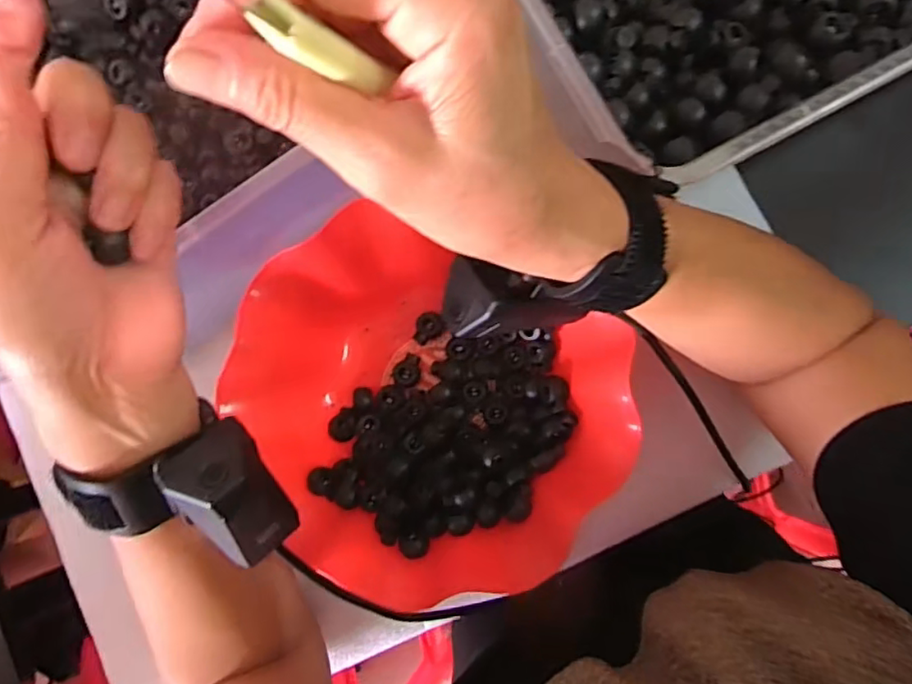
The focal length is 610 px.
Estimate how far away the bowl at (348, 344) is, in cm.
36.4
